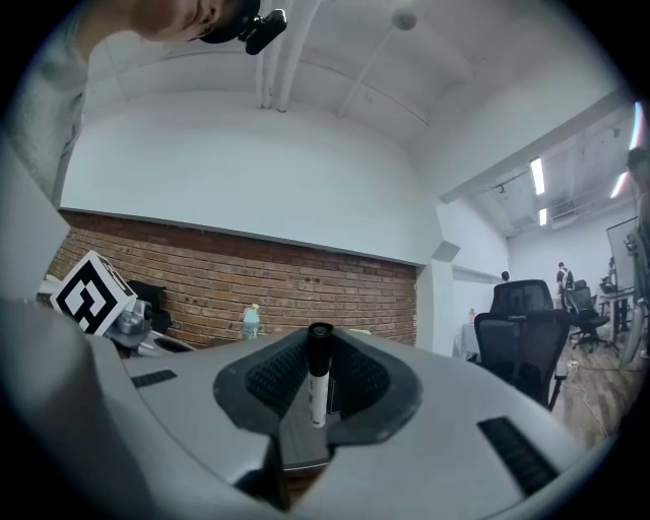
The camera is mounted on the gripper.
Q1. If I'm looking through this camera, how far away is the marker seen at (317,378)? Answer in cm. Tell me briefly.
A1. Depth: 10.2 cm.

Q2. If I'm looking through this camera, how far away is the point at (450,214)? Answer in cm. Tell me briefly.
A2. Depth: 135.6 cm.

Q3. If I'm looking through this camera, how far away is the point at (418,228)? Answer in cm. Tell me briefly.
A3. Depth: 141.5 cm.

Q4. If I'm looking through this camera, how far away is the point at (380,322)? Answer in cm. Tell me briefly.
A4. Depth: 119.2 cm.

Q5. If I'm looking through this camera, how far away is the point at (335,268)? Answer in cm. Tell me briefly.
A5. Depth: 116.2 cm.

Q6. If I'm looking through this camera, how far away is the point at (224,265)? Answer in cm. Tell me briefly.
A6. Depth: 90.9 cm.

